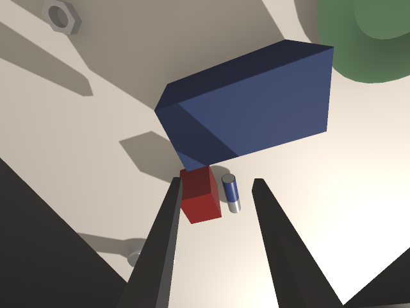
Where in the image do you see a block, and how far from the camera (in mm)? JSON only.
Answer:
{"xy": [249, 103], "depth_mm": 114}

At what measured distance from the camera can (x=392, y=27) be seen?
145 millimetres

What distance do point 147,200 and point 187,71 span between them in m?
0.191

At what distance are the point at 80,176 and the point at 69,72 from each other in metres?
0.132

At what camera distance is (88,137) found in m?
0.198

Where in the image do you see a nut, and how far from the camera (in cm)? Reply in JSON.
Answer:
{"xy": [55, 19], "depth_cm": 13.2}

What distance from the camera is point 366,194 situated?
0.913 ft

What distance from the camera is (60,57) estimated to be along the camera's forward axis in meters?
0.152

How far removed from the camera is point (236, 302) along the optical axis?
575mm

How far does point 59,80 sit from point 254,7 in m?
0.179

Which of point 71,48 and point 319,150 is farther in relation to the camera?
point 319,150

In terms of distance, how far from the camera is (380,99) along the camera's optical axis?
0.186 m

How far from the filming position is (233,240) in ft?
1.128

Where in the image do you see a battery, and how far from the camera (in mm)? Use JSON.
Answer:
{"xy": [231, 192], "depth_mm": 235}

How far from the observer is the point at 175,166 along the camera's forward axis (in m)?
0.228

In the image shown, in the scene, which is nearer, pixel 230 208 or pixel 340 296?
pixel 230 208

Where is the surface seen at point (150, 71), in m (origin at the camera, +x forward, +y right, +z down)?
(0.160, -0.050, -0.076)

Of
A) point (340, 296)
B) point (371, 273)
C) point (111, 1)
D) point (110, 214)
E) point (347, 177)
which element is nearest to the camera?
point (111, 1)

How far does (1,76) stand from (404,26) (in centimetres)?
34.9

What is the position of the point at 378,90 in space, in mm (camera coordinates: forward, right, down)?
(180, 178, -65)
